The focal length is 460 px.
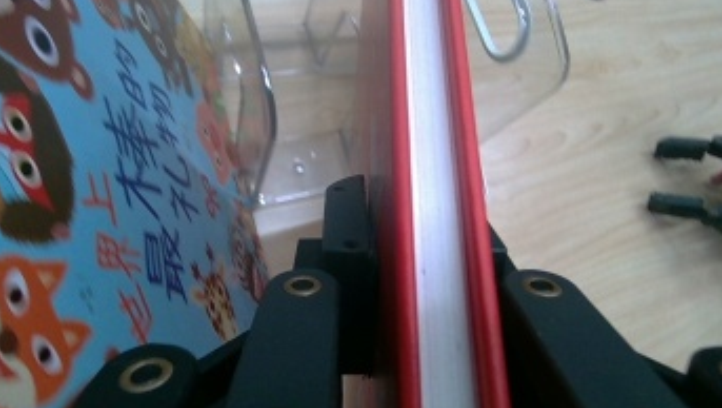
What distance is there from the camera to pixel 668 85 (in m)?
0.50

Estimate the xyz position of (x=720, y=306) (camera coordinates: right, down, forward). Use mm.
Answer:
(332, 94, 428)

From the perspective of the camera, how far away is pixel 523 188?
395 mm

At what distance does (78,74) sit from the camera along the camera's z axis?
13.4cm

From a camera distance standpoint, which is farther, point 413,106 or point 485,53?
point 485,53

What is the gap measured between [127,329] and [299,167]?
22.6 cm

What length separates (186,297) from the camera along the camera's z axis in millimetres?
161

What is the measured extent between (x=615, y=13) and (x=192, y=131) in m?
0.49

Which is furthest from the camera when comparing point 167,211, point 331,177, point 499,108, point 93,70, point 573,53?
point 573,53

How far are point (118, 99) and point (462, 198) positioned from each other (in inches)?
5.19

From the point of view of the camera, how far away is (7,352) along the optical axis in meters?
0.08

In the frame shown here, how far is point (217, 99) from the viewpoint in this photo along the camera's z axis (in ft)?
0.99

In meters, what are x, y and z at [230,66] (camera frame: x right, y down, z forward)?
(-0.097, -0.102, 0.336)

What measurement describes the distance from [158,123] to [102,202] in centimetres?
7.0

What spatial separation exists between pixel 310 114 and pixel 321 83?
0.03m

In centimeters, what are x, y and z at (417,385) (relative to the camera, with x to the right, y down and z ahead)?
(0.8, 2.5, 6.4)

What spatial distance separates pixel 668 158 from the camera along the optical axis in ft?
1.49

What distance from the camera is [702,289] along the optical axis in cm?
42.7

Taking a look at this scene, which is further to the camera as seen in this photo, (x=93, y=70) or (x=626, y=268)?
(x=626, y=268)

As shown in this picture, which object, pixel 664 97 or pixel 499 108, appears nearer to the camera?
pixel 499 108

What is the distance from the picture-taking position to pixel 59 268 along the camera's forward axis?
0.10 m

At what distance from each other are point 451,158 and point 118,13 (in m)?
0.16

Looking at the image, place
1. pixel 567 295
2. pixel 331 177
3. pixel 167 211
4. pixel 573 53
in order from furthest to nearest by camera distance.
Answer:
pixel 573 53, pixel 331 177, pixel 167 211, pixel 567 295
